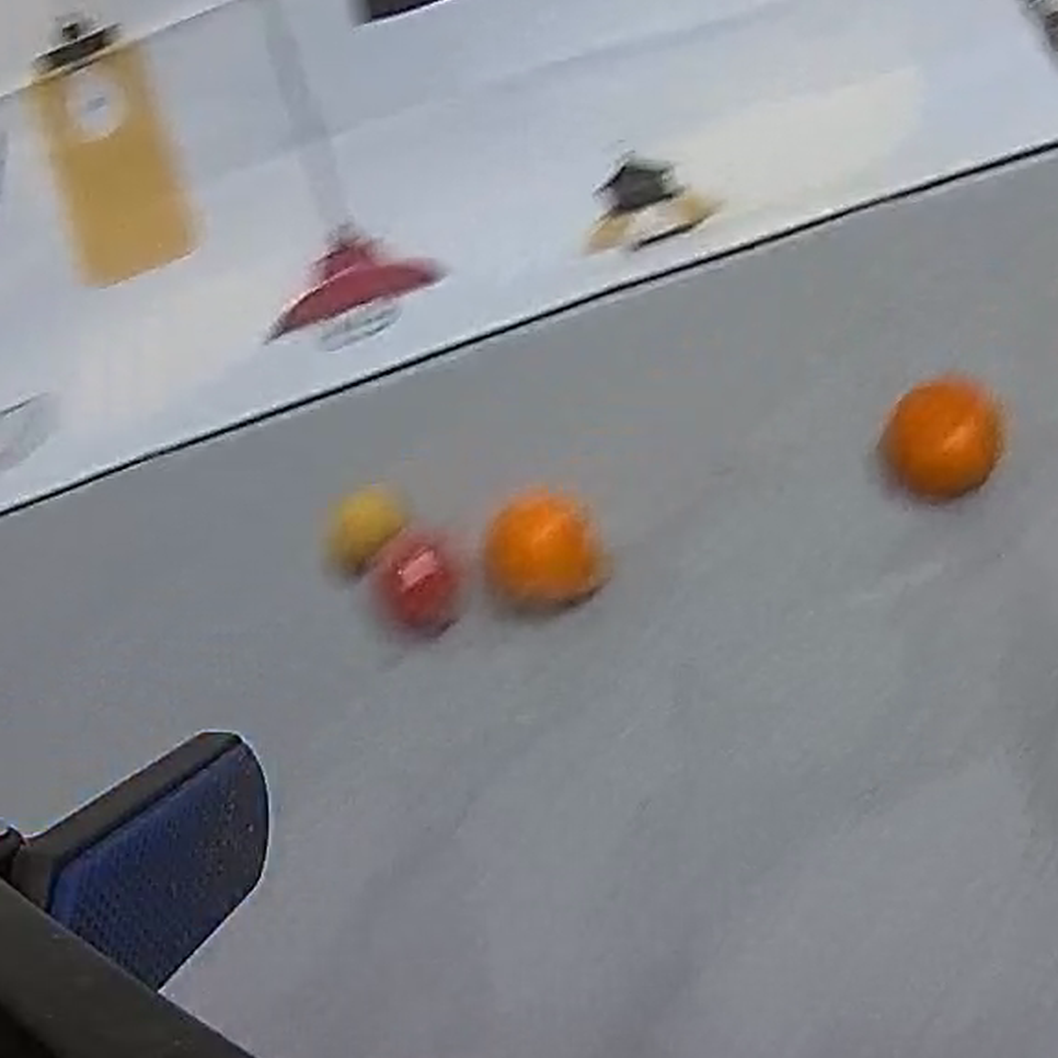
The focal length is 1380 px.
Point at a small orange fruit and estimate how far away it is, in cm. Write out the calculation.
Location: (944, 431)
Edge pixels: (900, 482), (988, 394)
Size in the image = sqrt((988 - 900)^2 + (482 - 394)^2) = 124 px
Real size ≈ 4.0 cm
Depth = focal length * real size / size in the image = 1380 * 4.0 / 124 = 44.5 cm
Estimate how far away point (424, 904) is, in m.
0.36
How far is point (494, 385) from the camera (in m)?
0.53
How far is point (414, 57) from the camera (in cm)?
61.7
